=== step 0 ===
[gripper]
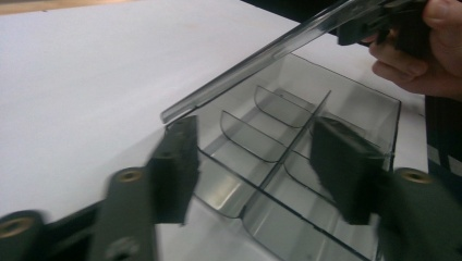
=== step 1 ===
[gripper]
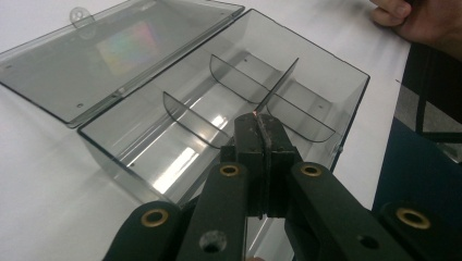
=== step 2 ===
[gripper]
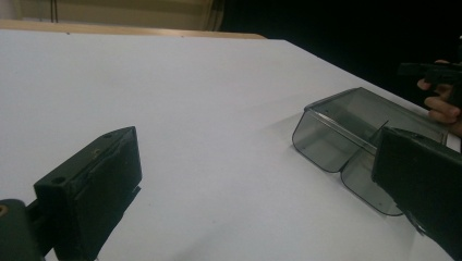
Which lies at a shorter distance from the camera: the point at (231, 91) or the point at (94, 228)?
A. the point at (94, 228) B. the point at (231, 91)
A

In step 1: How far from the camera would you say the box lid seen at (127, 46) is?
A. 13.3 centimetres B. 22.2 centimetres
B

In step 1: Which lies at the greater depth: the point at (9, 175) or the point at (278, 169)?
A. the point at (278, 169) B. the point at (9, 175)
B

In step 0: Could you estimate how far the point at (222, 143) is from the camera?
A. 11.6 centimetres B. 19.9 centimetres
B

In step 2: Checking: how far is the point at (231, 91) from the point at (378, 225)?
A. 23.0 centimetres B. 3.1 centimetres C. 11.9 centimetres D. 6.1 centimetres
A

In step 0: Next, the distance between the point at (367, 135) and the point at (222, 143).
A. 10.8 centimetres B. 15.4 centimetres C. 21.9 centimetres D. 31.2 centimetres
B

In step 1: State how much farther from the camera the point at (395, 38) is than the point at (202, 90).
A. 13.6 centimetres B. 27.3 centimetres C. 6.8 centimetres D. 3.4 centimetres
A

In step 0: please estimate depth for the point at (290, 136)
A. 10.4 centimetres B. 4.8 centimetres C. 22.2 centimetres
C

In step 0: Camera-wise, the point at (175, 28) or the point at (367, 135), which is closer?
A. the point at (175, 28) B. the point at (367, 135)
B

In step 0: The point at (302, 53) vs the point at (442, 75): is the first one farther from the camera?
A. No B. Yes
B

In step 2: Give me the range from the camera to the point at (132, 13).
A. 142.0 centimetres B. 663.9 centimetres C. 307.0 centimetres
A

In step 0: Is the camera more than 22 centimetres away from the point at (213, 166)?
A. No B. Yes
A

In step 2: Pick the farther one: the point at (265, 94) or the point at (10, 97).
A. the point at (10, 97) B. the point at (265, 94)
B

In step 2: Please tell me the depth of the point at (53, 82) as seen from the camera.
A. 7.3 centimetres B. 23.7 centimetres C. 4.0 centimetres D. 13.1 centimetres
B

